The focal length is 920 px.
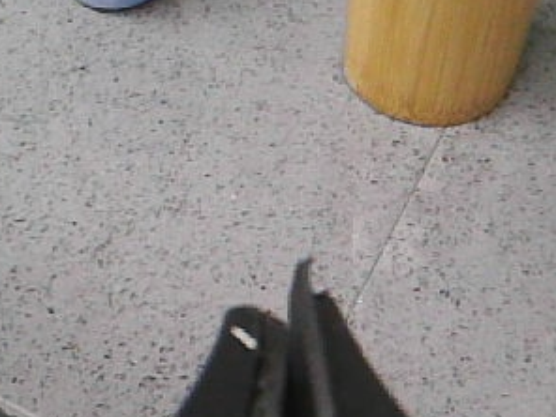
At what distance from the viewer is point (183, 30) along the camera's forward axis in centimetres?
44.9

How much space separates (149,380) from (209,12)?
197 mm

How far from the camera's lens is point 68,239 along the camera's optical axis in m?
0.376

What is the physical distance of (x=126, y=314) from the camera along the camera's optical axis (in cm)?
35.7

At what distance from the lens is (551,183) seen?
0.398 metres

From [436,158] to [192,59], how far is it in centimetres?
12.5

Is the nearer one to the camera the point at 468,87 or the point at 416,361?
the point at 416,361

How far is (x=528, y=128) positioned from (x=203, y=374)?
344mm

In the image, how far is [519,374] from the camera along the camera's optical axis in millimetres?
346

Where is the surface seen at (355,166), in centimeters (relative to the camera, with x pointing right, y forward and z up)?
(3.4, 40.0, 1.8)

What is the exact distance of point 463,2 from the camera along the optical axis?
1.153 feet

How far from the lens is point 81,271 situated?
0.368m

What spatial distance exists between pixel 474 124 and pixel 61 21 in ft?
0.677

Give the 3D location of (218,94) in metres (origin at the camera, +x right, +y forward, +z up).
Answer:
(-0.027, 0.424, 0.052)

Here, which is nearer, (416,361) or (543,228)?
(416,361)

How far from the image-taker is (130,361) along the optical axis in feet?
1.136

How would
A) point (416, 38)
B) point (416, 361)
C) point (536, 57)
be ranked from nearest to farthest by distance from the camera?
point (416, 361)
point (416, 38)
point (536, 57)

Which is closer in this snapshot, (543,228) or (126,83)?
(543,228)

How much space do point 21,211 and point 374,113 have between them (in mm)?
160

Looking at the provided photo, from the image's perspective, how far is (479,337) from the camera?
1.164 feet

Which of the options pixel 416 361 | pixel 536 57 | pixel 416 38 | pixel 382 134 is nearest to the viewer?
pixel 416 361

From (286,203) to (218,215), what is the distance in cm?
2.9

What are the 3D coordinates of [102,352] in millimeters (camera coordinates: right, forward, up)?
(-65, 348, -53)
